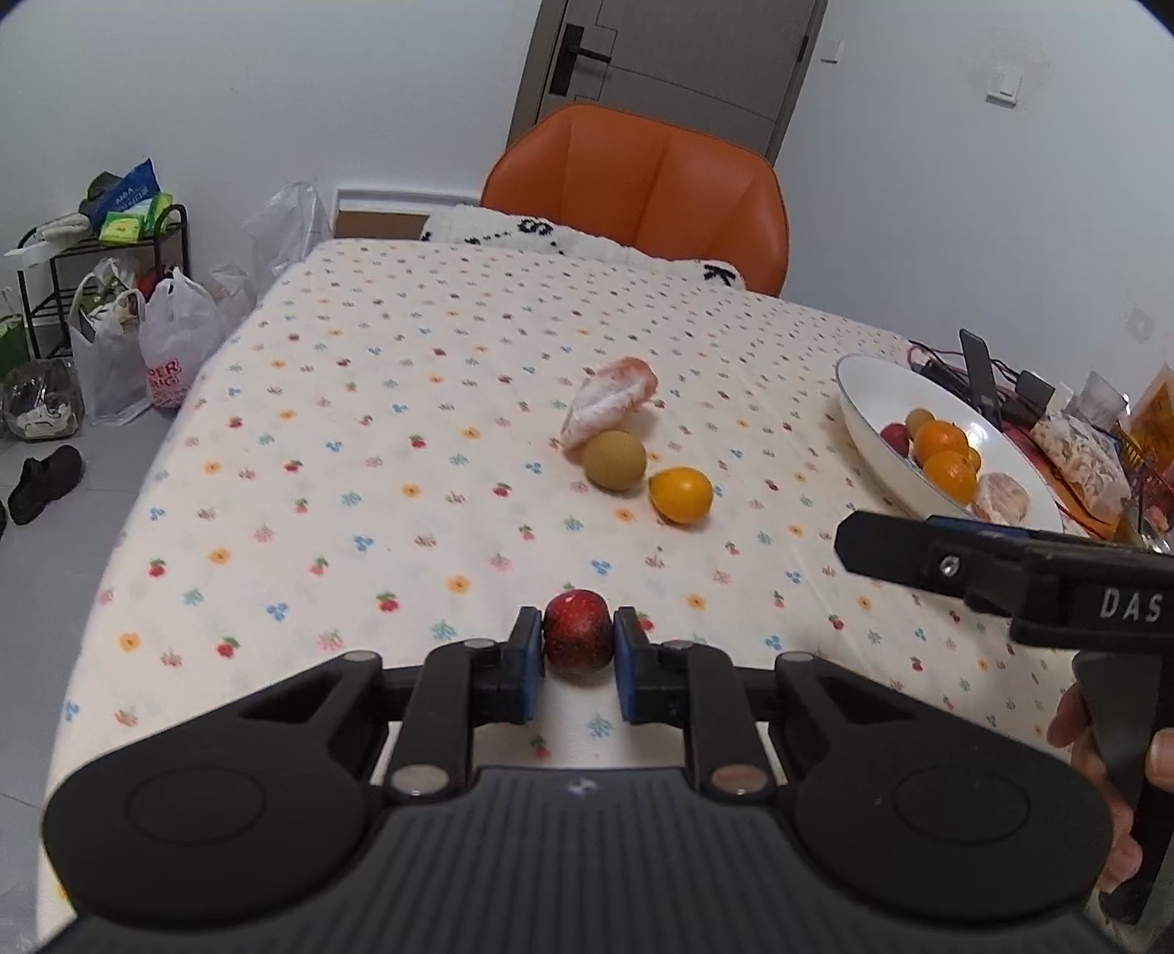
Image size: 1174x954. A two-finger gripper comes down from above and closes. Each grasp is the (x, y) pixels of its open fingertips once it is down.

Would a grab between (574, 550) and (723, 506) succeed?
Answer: No

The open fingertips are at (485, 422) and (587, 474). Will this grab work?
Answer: No

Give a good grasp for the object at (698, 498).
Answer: [[546, 459], [649, 454]]

